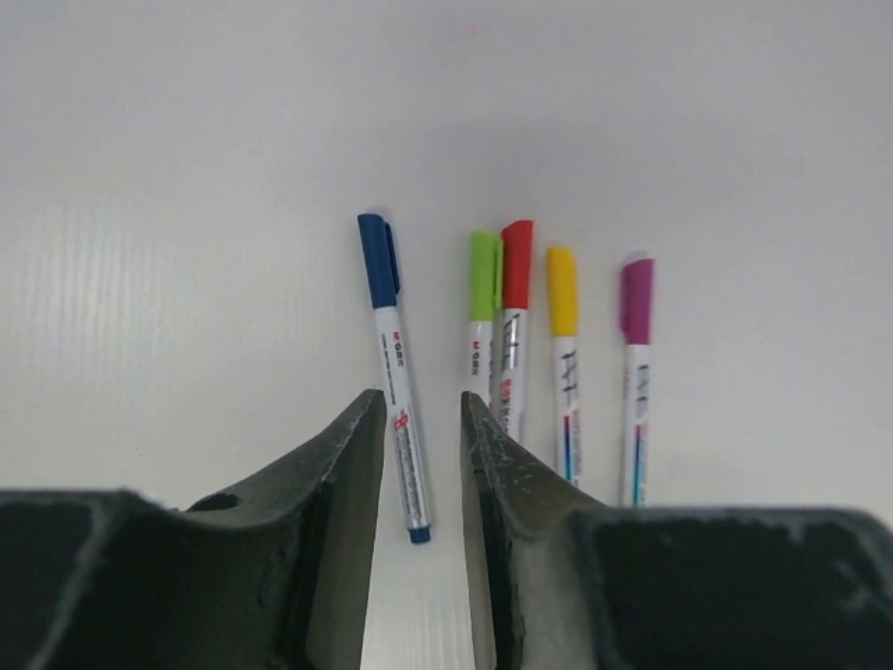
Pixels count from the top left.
gripper lateral delta to the blue pen @ 377,236 (centimeters): 3.2 left
forward reach from the fingertips to the blue pen @ 377,236 (centimeters): 10.5
axial distance tip to the yellow-capped pen @ 560,258 (centimeters): 11.0
left or right from the jaws to the yellow-capped pen @ 560,258: right
the purple-capped pen @ 636,275 side relative to gripper (left/right): right
the lime-capped pen @ 484,243 depth from viewpoint (centimeters): 24.7
